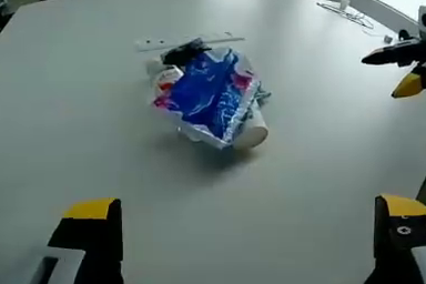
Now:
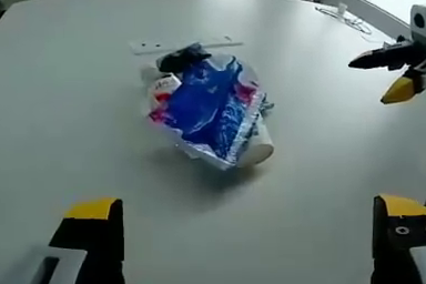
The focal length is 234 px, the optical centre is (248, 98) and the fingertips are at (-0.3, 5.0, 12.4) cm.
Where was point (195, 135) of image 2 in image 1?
[193, 116]
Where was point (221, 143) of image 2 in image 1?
[218, 124]
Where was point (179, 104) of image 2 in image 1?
[181, 92]
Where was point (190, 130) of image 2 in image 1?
[189, 112]
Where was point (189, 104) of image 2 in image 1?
[189, 92]
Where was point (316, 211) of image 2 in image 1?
[312, 193]
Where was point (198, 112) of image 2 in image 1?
[197, 98]
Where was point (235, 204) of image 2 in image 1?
[233, 184]
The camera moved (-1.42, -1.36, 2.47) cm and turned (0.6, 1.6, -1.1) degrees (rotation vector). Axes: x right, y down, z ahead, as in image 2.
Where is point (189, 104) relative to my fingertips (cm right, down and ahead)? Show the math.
Match in image 1: (189, 92)
Lens distortion: too large to triangulate
Depth ≈ 25.7 cm
Right of the camera = (x - centre x) · depth / focal length = (189 - 248) · 25.7 / 234 = -6.5 cm
Down from the camera = (y - centre y) · depth / focal length = (104 - 98) · 25.7 / 234 = 0.7 cm
Offset = (right, down, depth) - fingertips = (-6.5, 0.7, 25.7) - (-0.3, 5.0, 12.4) = (-6.2, -4.3, 13.3) cm
Would closing now pinch that exact spot? no
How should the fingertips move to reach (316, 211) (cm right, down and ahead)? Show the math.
Match in image 1: (312, 193)
Lens distortion: too large to triangulate
Depth ≈ 26.6 cm
Right of the camera ≈ 8.8 cm
Down from the camera ≈ 14.4 cm
Offset = (right, down, depth) - fingertips = (8.8, 14.4, 26.6) - (-0.3, 5.0, 12.4) = (9.1, 9.4, 14.2) cm
Would closing now pinch that exact spot? no
